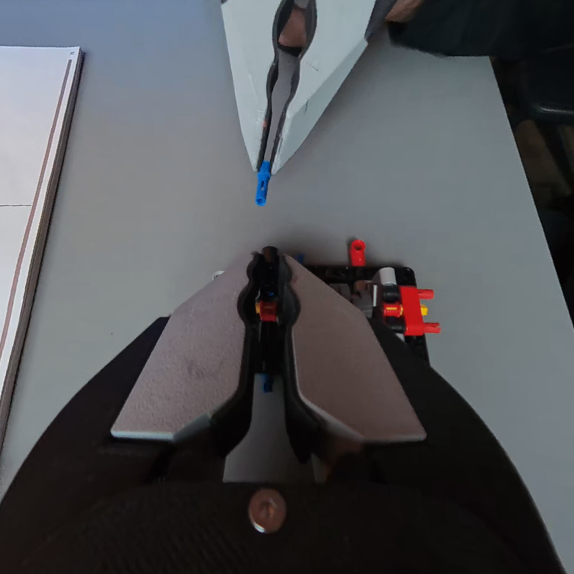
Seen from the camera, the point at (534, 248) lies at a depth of 19.7 cm.
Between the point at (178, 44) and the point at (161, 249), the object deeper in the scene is the point at (178, 44).
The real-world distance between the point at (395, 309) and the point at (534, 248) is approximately 11.4 cm.
